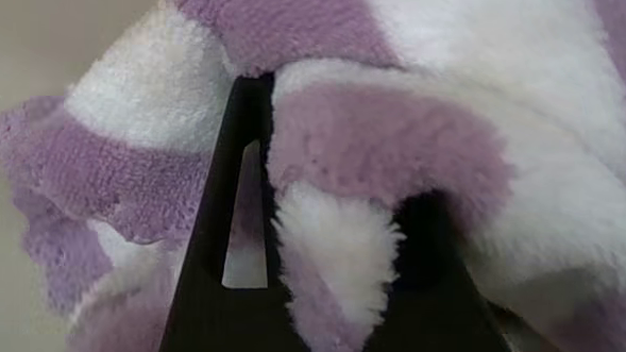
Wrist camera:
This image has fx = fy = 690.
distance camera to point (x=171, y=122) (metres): 0.118
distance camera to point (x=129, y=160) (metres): 0.120
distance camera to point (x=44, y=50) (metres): 0.163
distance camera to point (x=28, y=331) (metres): 0.169
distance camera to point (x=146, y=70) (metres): 0.116
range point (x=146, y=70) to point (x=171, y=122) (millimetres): 10
